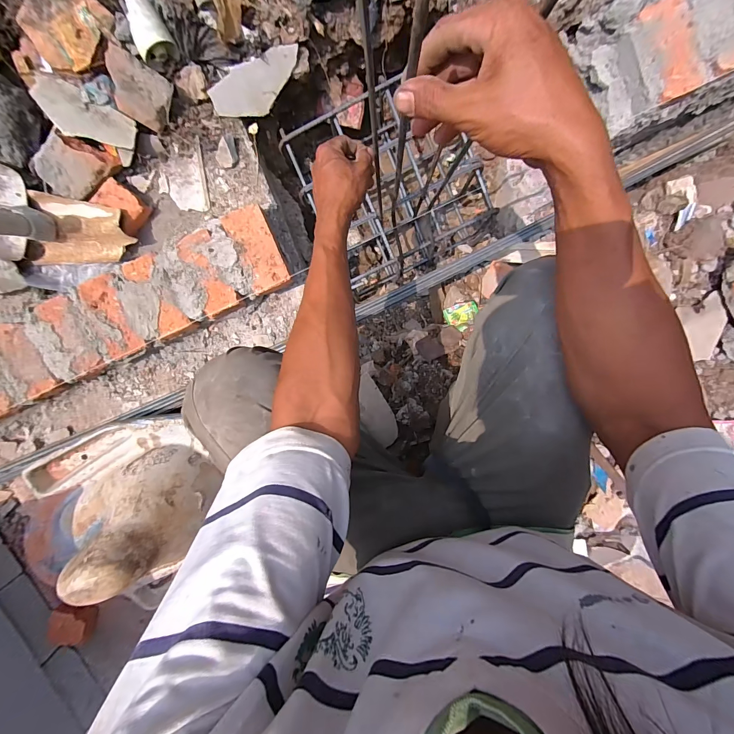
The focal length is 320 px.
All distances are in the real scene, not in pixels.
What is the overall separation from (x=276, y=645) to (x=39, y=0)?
96.5 cm

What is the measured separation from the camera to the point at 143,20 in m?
0.550

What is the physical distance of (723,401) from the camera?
0.703 metres

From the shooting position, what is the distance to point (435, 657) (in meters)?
0.185

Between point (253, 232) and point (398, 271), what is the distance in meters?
0.319

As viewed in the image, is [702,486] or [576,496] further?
[576,496]

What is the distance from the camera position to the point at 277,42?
61.4cm

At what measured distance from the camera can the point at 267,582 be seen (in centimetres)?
18.7

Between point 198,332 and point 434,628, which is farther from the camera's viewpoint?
point 198,332

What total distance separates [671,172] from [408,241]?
63.6 cm

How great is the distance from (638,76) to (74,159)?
102.8cm

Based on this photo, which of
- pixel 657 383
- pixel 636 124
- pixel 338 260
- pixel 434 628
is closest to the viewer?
pixel 434 628

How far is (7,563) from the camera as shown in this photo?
723 millimetres

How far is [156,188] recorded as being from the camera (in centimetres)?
66.5

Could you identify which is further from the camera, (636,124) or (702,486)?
(636,124)

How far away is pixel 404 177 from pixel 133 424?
2.990ft

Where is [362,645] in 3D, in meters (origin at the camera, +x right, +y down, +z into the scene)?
(-0.003, 0.180, 0.208)

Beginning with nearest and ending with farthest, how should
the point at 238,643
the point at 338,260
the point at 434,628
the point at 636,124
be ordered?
the point at 238,643, the point at 434,628, the point at 338,260, the point at 636,124

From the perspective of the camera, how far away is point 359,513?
1.289 feet

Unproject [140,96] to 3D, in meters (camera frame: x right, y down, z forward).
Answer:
(-0.404, -0.482, 0.576)

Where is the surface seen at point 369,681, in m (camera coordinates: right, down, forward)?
(0.002, 0.173, 0.177)

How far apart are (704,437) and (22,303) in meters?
1.121

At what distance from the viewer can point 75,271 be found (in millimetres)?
679
